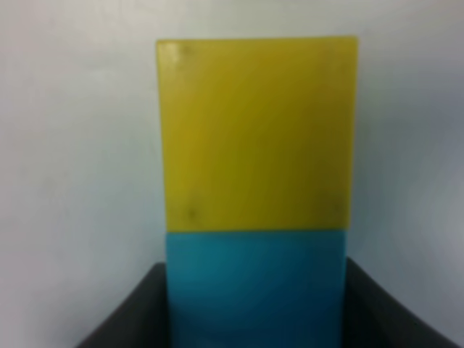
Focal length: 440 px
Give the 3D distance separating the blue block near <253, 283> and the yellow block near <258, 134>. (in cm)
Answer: approx. 3.6 cm
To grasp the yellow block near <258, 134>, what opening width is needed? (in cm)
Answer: approx. 4.2 cm
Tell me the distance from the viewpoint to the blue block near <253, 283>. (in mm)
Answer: approx. 105 mm
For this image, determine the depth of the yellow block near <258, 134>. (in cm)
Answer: approx. 9.7 cm
